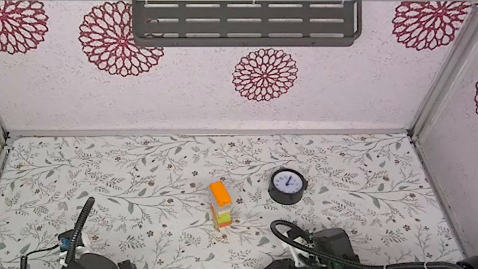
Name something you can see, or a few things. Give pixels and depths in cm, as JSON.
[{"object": "black round pressure gauge", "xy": [288, 185], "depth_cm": 109.3}]
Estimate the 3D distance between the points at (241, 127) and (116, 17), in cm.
47.6
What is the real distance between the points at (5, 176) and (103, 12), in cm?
49.6
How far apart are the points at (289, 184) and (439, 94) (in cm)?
47.7
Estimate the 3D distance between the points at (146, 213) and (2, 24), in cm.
55.6
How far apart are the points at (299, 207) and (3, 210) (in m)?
0.727
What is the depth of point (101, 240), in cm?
102.2
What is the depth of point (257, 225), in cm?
104.8
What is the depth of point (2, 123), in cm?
124.7
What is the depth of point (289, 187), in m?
1.091
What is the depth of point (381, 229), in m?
1.045
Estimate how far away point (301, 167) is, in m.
1.162
